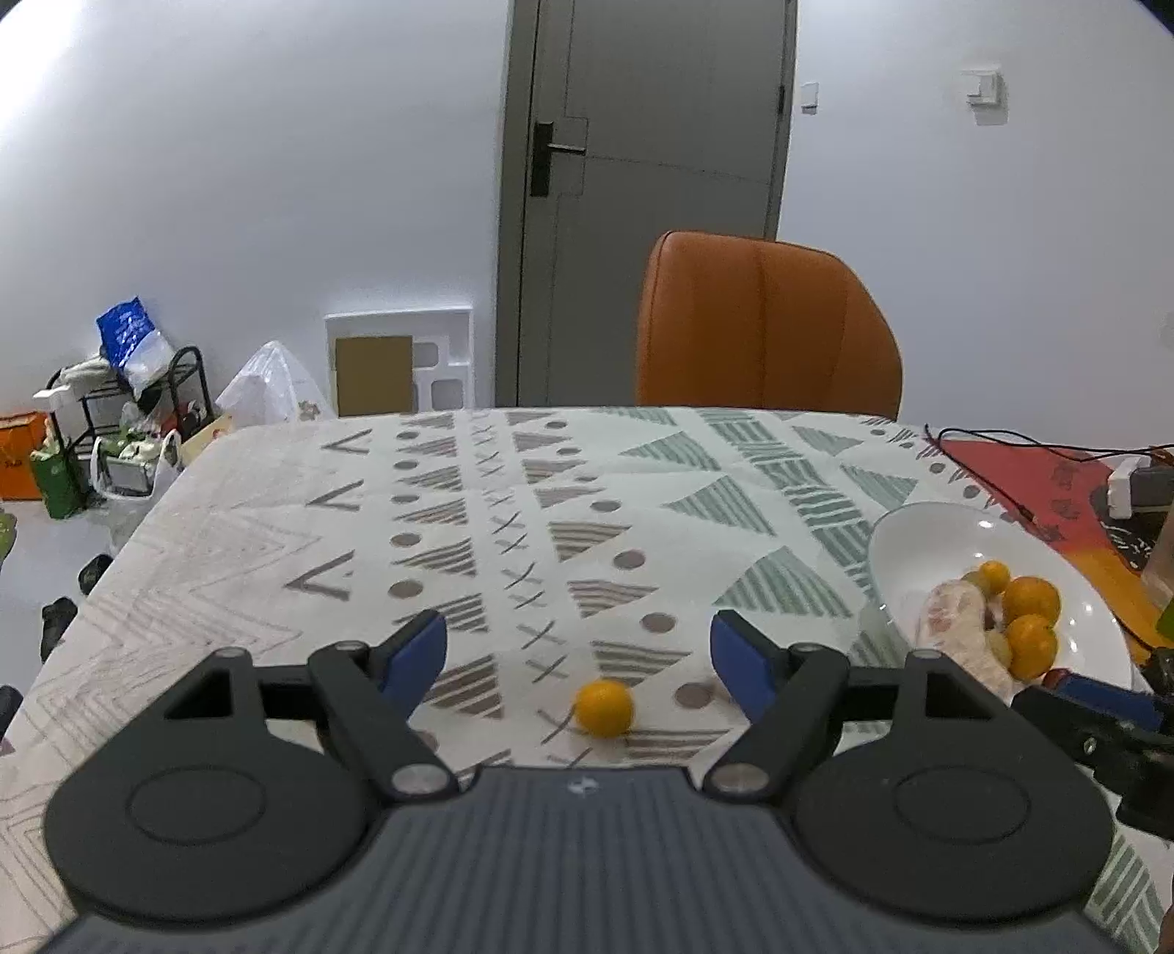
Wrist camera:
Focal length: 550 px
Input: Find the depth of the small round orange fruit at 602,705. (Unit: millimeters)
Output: About 208 mm
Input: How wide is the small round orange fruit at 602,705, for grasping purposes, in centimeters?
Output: About 2.6 cm
